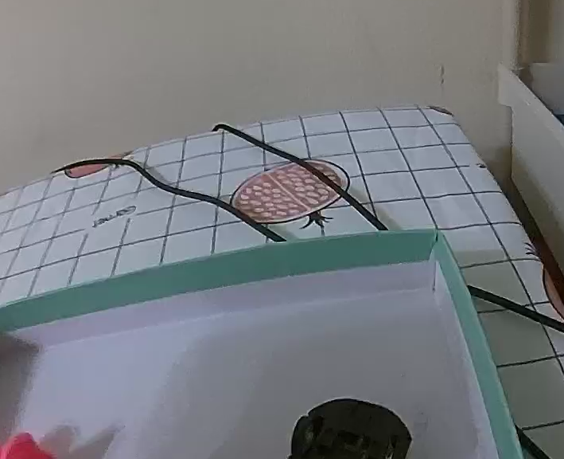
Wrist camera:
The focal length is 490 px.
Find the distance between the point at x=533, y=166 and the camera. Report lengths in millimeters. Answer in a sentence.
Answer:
The z-distance from the camera to the point at x=533, y=166 is 381 mm.
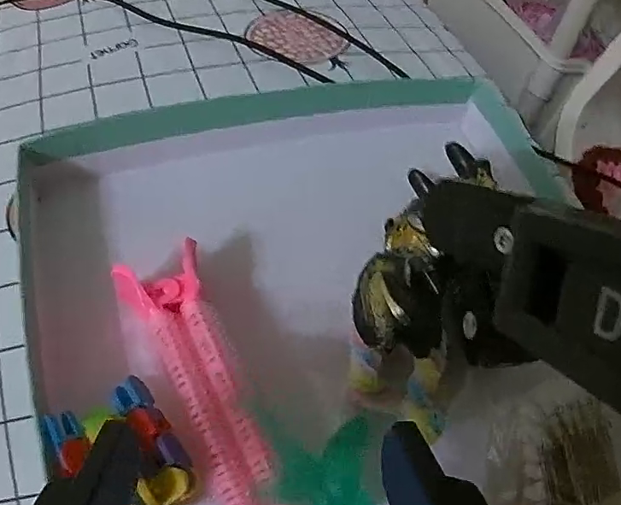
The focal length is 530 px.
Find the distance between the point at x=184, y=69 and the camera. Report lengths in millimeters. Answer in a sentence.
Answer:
The z-distance from the camera to the point at x=184, y=69 is 286 mm.
